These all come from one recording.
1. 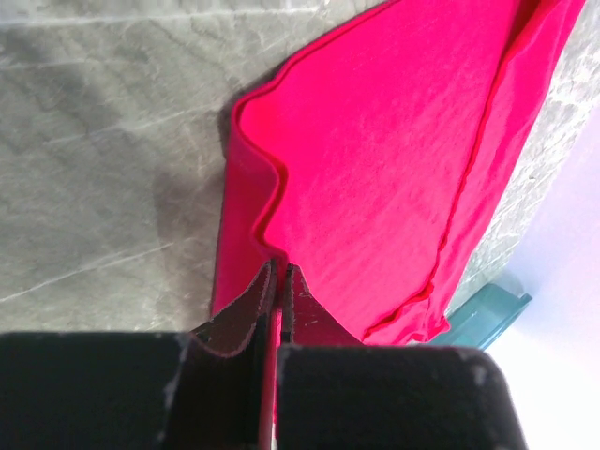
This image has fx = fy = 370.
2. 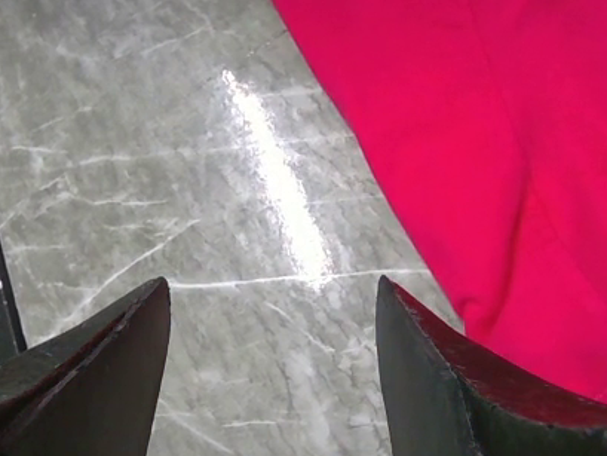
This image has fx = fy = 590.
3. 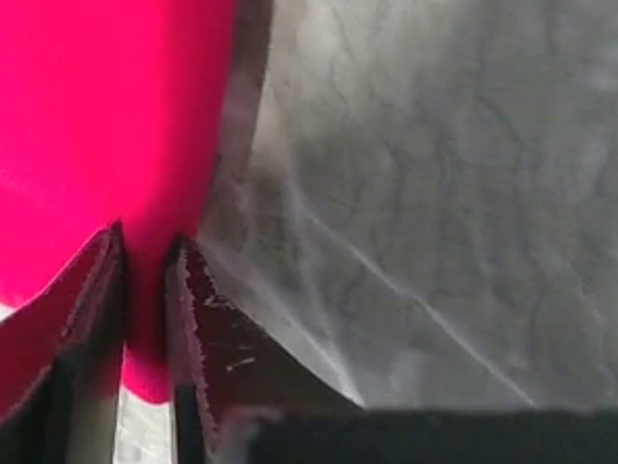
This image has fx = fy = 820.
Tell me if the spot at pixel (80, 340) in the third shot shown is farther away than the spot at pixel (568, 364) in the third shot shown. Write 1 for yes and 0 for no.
0
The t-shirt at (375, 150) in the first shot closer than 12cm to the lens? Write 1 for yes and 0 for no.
0
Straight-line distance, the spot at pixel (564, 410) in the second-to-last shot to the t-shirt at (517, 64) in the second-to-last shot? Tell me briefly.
Roughly 24.1cm in a straight line.
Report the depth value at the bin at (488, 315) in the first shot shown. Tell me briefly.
Roughly 80.8cm from the viewpoint.
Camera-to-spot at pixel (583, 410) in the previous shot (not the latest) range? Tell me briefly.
7.1cm or so.
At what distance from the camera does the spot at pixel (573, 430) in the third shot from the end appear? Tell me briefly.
Maybe 84.9cm.
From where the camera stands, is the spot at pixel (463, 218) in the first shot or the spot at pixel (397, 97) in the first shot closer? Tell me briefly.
The spot at pixel (397, 97) in the first shot.
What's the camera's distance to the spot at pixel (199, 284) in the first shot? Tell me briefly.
Looks like 22.5cm.
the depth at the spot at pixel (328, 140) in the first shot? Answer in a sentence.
It's roughly 20.5cm from the lens.
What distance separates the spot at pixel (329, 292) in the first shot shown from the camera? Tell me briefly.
Somewhere near 33.6cm.
